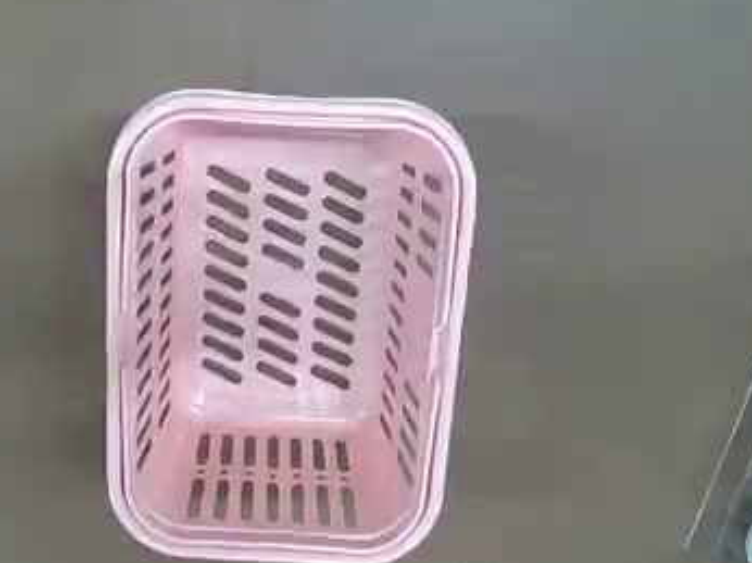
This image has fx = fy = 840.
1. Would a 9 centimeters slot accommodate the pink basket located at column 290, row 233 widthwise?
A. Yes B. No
B
